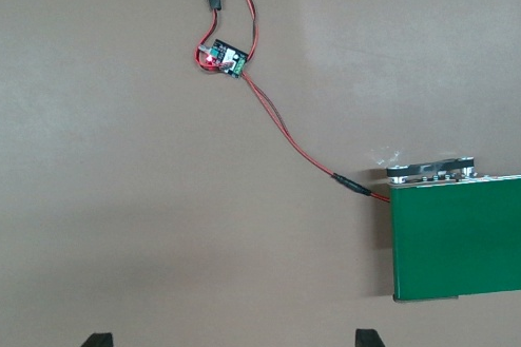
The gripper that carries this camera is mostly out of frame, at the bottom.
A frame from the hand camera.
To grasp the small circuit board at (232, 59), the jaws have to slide left.
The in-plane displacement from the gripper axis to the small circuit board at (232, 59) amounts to 3cm left and 20cm up.
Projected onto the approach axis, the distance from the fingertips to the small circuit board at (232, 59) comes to 40cm.
